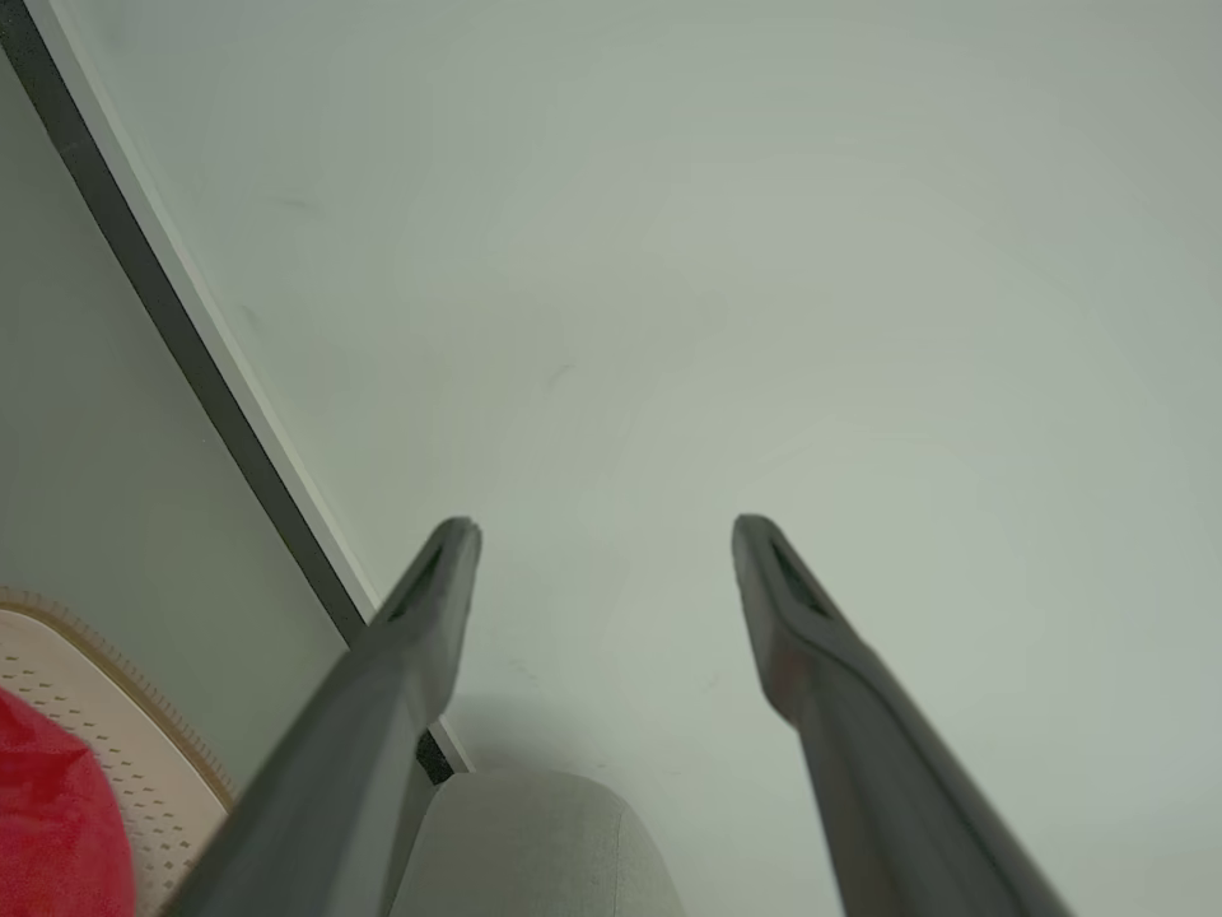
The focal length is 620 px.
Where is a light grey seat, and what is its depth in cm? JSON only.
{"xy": [535, 848], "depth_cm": 62.4}
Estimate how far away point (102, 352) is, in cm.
54.0
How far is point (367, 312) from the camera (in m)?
0.582
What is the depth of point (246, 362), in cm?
61.7
